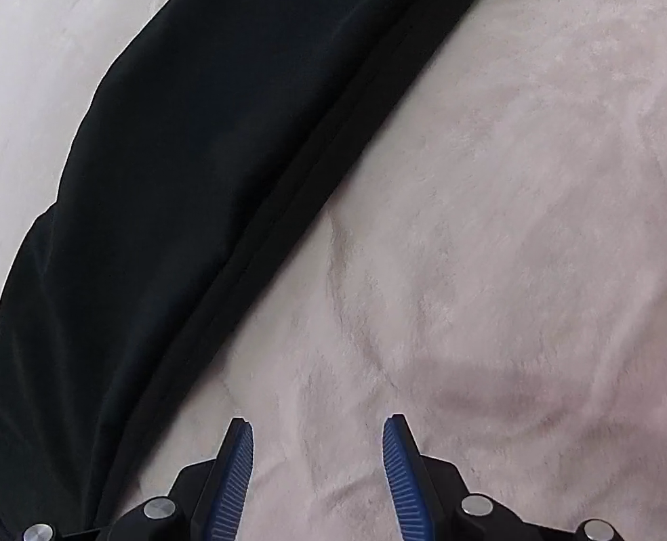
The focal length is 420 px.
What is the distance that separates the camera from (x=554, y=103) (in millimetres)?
139

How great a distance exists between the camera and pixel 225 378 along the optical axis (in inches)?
8.11

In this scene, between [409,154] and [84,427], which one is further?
[84,427]

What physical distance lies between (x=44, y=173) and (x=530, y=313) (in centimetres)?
40.5

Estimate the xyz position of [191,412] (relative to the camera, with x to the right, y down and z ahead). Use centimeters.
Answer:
(-8.0, 7.9, 21.7)

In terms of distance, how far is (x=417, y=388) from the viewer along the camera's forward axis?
0.161 meters

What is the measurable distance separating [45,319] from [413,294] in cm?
29.2

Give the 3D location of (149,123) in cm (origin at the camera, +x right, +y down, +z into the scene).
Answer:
(-11.0, -9.3, 22.8)

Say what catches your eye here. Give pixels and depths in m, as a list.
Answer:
- bare blanket (557, 221): 0.139 m

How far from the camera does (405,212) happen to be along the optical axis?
16.6 cm

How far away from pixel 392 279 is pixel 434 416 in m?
0.058

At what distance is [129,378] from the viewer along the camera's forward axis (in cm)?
23.0

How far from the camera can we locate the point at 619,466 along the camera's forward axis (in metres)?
0.122

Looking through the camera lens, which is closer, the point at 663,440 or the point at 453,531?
the point at 453,531

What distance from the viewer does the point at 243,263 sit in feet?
0.658

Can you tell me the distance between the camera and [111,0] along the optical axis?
291 millimetres

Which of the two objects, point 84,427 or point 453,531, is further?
point 84,427

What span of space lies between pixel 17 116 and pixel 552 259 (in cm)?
54.1
